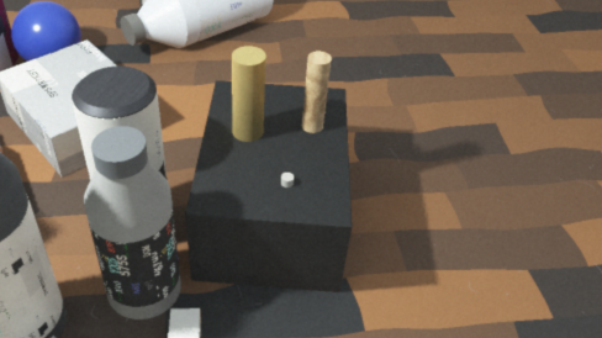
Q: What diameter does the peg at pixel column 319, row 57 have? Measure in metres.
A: approximately 0.016 m
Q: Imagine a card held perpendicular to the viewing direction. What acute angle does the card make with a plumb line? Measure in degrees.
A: approximately 44°
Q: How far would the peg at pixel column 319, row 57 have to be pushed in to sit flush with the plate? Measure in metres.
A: approximately 0.061 m
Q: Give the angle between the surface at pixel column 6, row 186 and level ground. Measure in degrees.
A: approximately 66°
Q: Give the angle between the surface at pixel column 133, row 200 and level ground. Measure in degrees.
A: approximately 65°
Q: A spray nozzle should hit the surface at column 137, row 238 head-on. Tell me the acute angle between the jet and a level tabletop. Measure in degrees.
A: approximately 0°
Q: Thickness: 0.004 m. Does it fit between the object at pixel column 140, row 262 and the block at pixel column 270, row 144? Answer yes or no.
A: yes
